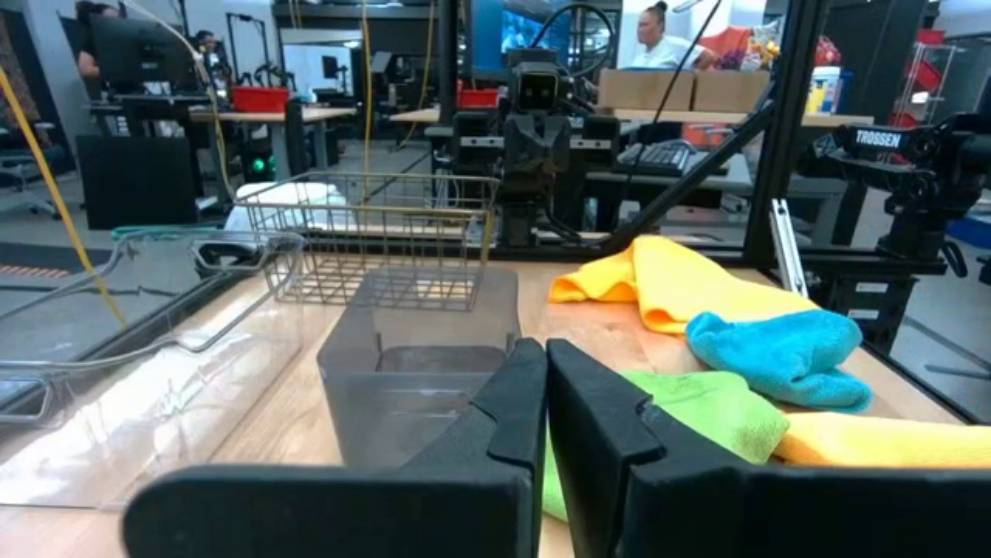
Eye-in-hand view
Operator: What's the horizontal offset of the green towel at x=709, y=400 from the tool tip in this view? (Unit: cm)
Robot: 13.5 centimetres right
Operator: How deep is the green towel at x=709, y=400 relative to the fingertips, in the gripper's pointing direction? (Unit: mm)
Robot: 204 millimetres
